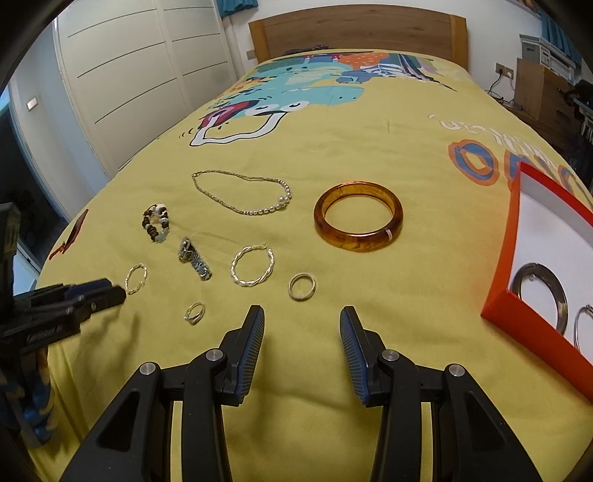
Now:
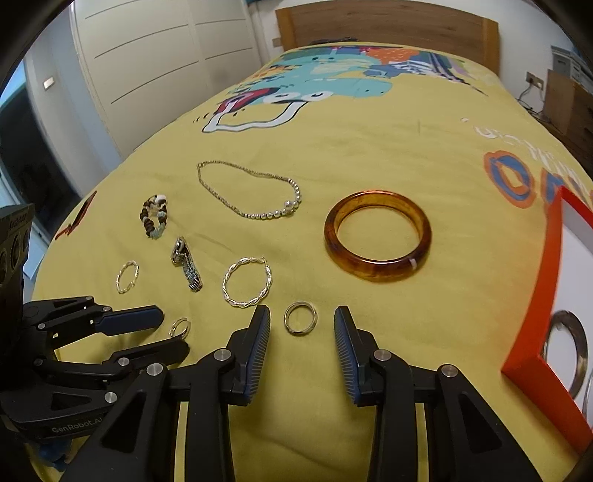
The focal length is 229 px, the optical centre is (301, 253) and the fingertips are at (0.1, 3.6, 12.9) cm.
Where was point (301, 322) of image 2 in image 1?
[303, 290]
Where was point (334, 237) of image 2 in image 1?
[322, 220]
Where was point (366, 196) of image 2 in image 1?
[346, 187]
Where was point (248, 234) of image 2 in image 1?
[248, 227]
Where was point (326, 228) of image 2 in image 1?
[315, 214]
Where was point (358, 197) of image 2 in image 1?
[339, 188]
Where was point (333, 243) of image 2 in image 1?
[322, 225]
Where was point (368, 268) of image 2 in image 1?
[353, 241]
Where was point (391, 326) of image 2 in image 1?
[378, 282]
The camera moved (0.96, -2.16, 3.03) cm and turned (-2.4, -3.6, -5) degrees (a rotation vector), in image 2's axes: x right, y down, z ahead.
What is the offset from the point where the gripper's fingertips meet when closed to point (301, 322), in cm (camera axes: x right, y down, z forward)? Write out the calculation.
In image 1: (303, 290)
Lens distortion: small
Corrected for the turn = (303, 290) rotated by (2.4, 3.6, 5) degrees = (315, 281)
Disparity in y = 281 − 322 = -41 px
Pixels from centre = 281 − 253 = 28 px
Depth = (focal length × move down − pixels from centre × move ahead) / disparity = (229 × (-2.16) − 28 × 3.03) / (-41) = (-494.64 − 84.84) / (-41) = -579.48 / (-41) = 14.1 cm
Right of the camera ≈ 0.0 cm
Down from the camera ≈ 4.4 cm
Offset = (right, down, depth) − fingertips = (0.0, 4.4, 14.1) − (0.1, 3.6, 12.9) = (-0.1, 0.8, 1.2) cm
Is that point where the fingertips would close? maybe
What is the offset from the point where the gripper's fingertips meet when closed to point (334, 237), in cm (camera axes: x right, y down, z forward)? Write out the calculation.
In image 1: (322, 220)
Lens distortion: small
Corrected for the turn = (322, 220) rotated by (2.4, 3.6, 5) degrees = (340, 212)
Disparity in y = 212 − 237 = -25 px
Pixels from centre = 212 − 253 = -41 px
Depth = (focal length × move down − pixels from centre × move ahead) / disparity = (229 × (-2.16) − (-41) × 3.03) / (-25) = (-494.64 − (-124.23)) / (-25) = -370.41 / (-25) = 14.8 cm
Right of the camera = (x − centre x) × depth / focal length = (334 − 301) × 14.8 / 229 = 2.1 cm
Down from the camera = (y − centre y) × depth / focal length = (237 − 253) × 14.8 / 229 = -1.0 cm
Offset = (right, down, depth) − fingertips = (2.1, -1.0, 14.8) − (0.1, 3.6, 12.9) = (2.0, -4.6, 1.9) cm
Is that point where the fingertips would close? no
